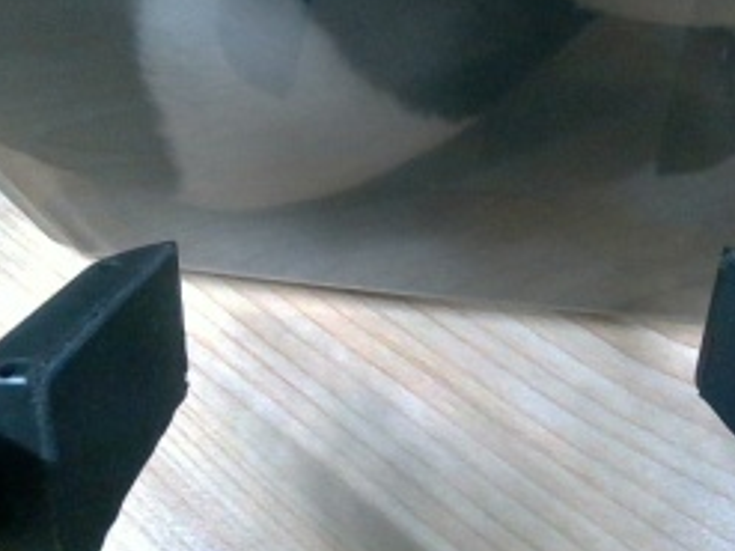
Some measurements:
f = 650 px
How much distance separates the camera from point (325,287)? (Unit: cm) 15.4
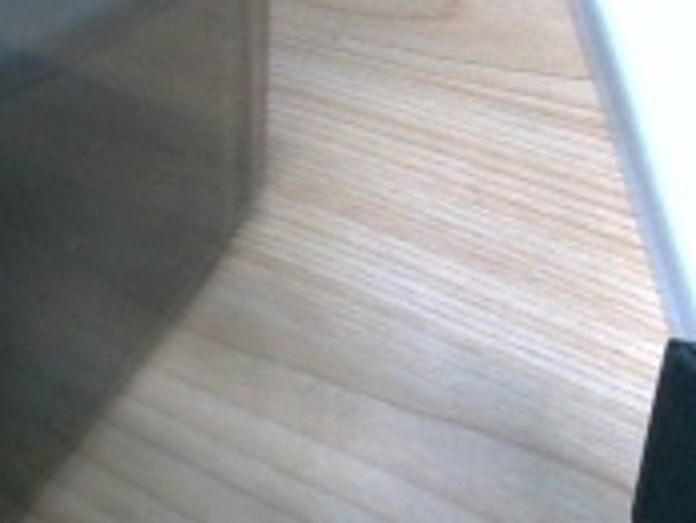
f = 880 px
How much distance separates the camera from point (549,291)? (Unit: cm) 16.6
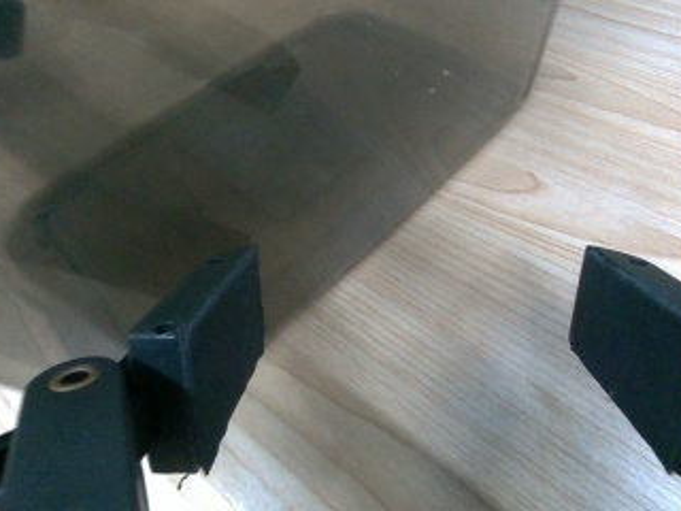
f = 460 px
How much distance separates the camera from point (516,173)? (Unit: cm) 16.1
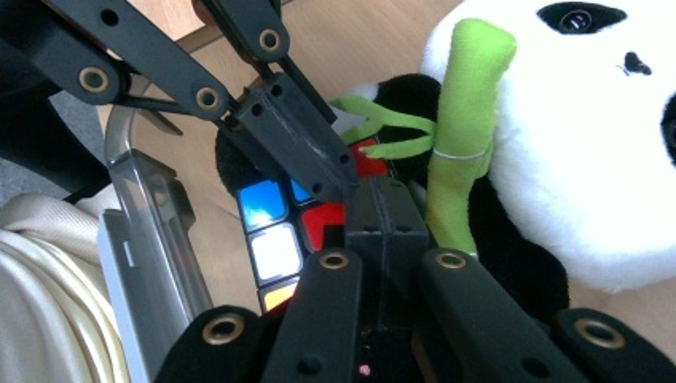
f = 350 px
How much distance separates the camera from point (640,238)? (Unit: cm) 11.1
